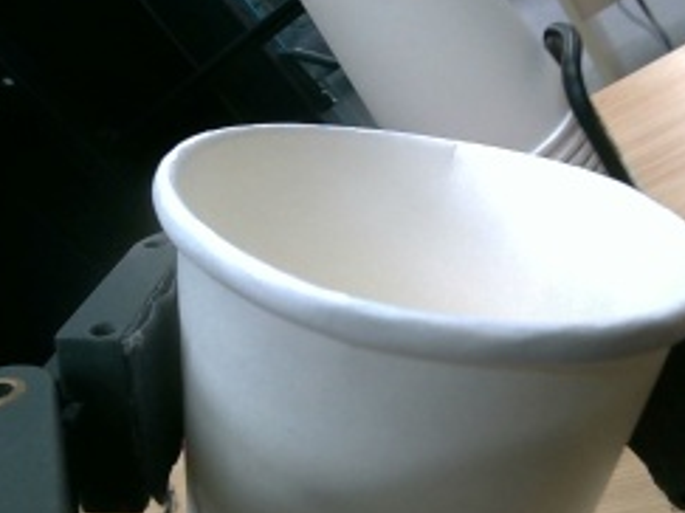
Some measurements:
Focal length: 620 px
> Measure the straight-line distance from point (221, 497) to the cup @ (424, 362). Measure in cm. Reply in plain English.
Approximately 3.5 centimeters.
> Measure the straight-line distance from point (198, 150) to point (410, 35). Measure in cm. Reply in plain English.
Approximately 13.2 centimeters.
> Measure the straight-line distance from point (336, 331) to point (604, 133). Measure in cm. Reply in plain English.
Approximately 17.9 centimeters.
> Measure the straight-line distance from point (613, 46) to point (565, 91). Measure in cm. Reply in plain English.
Approximately 153.3 centimeters.
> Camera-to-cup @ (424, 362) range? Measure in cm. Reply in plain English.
5.4 centimeters.
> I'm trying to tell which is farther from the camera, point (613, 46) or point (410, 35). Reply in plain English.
That would be point (613, 46).
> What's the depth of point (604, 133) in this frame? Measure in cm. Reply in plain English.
I'd estimate 20.2 centimeters.
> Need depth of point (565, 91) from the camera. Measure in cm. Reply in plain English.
It's 20.0 centimeters away.
